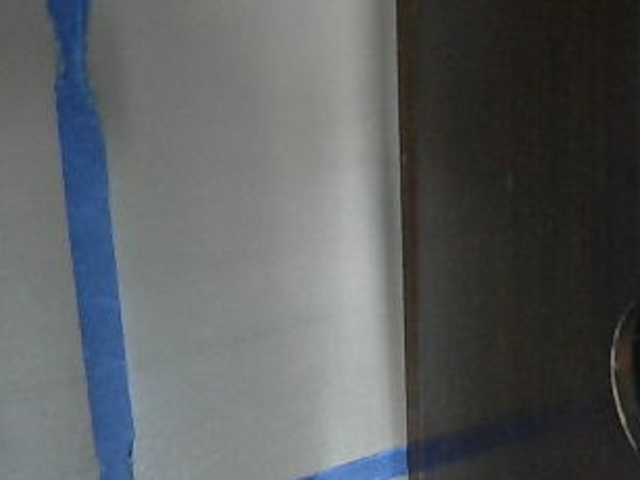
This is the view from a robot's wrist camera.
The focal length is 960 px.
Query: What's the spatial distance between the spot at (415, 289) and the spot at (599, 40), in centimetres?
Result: roughly 10.6 centimetres
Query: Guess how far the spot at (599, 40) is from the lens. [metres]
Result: roughly 0.179 metres
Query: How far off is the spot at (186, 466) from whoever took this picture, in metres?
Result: roughly 0.266 metres
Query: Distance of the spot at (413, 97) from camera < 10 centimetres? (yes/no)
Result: no
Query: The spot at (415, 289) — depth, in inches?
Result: roughly 10.5 inches
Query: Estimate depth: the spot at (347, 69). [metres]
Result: roughly 0.262 metres
